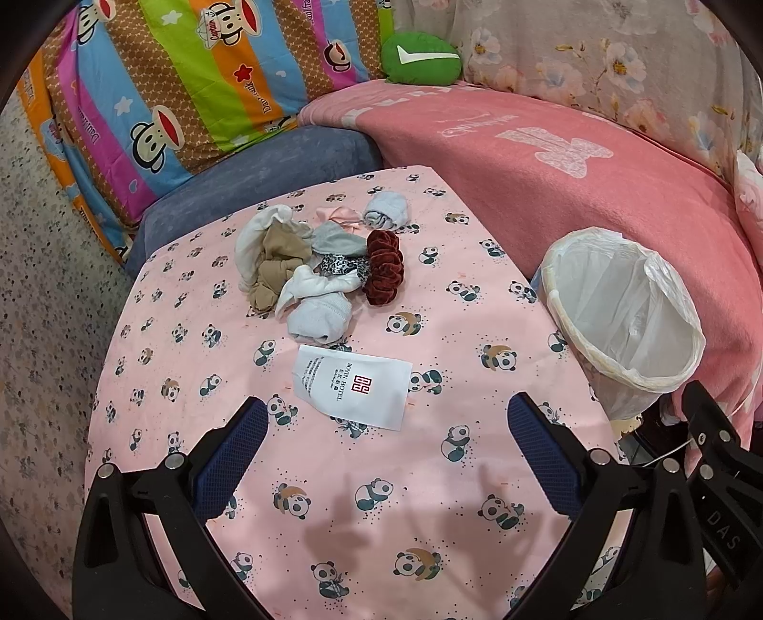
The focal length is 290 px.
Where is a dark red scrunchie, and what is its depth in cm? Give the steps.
Pixel: (382, 244)
Edges: (381, 305), (387, 231)
Apparent size = √((387 − 381)² + (305 − 231)²) = 74 px
Actual size ≈ 8.1 cm
Distance = focal length × actual size / apparent size = 290 × 8.1 / 74 = 31.7 cm
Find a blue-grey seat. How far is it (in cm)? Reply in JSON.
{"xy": [308, 156], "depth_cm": 70.4}
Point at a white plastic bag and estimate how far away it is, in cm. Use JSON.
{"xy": [618, 302], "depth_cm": 37.3}
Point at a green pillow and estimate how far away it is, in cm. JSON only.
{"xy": [406, 63], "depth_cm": 90.4}
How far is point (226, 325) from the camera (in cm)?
33.1
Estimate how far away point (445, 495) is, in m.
0.194
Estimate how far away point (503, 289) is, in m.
0.309
